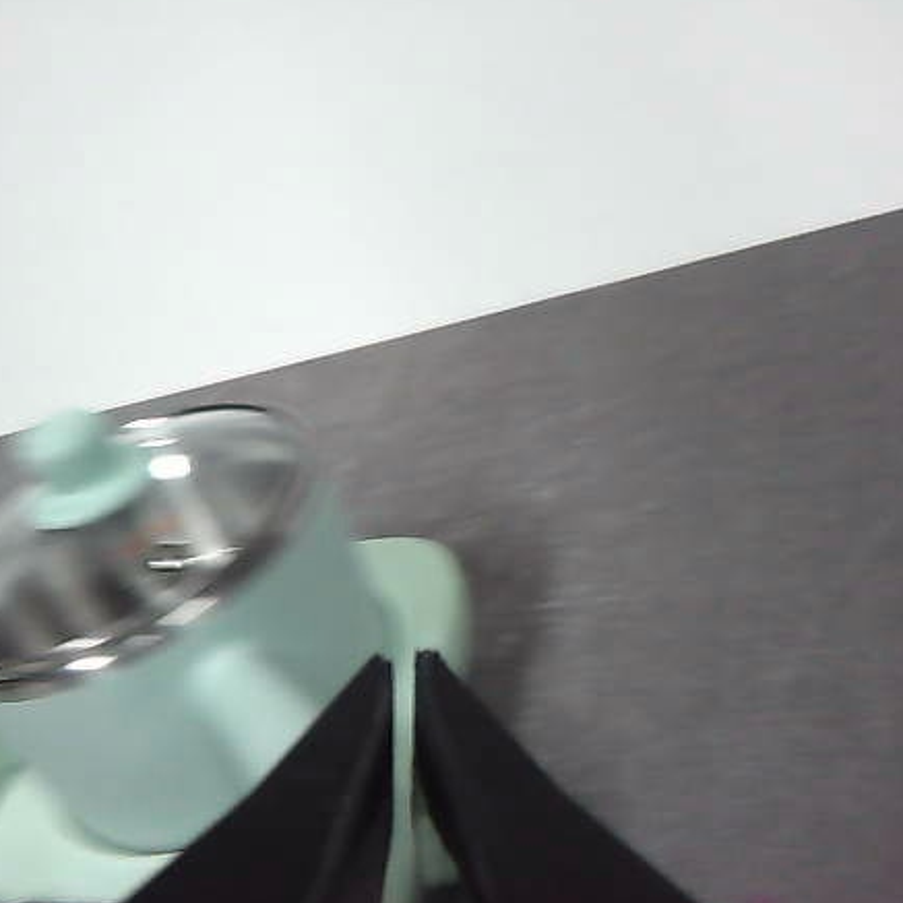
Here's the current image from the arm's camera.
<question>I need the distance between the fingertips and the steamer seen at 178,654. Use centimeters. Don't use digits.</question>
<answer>Eighteen centimetres.</answer>
